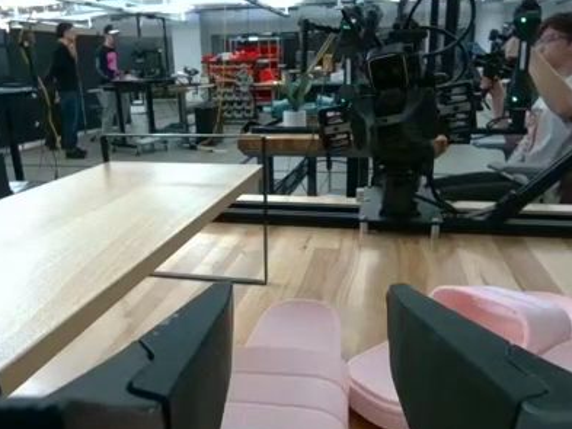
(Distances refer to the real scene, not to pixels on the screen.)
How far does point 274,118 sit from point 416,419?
223.0cm

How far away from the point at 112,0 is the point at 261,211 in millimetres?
4633

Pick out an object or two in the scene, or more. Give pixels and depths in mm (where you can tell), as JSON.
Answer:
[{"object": "slides", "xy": [286, 381], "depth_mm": 311}, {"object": "seated person", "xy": [555, 90]}]

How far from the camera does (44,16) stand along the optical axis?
4576 millimetres

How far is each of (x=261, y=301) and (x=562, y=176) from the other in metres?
0.475

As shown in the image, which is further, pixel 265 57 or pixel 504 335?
pixel 265 57

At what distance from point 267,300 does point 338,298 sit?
0.082 m

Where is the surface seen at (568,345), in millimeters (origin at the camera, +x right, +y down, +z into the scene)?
(225, 105, 377)

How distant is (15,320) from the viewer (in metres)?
0.204

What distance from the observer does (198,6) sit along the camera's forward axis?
4.599 metres

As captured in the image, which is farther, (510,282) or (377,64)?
(377,64)

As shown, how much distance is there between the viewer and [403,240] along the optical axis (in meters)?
0.725

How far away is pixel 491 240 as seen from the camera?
27.94 inches

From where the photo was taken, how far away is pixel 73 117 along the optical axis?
418.0cm

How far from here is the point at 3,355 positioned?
179 mm

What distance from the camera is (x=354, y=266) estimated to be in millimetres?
629

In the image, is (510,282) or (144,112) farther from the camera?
(144,112)

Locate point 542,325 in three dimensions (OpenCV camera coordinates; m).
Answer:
(0.203, 0.088, 0.374)
